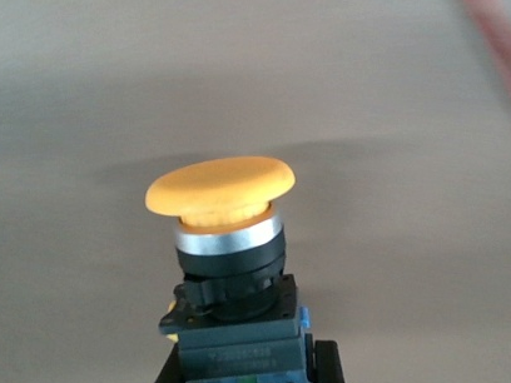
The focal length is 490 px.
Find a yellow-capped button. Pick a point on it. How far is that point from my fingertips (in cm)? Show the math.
Where the fingertips would meet: at (256, 367), depth ~ 16.4 cm
Yellow-capped button: at (223, 192), depth ~ 11.6 cm
Ahead = object depth - fingertip depth = 11.6 - 16.4 = -4.8 cm
Right of the fingertips ~ -0.5 cm
Down from the fingertips ~ -6.0 cm
Distance = sqrt(ahead**2 + right**2 + down**2) = sqrt((-4.8)**2 + (-0.5)**2 + (-6.0)**2) = 7.7 cm
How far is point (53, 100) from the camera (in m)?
0.165
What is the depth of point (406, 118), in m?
0.171
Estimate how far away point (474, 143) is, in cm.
17.4
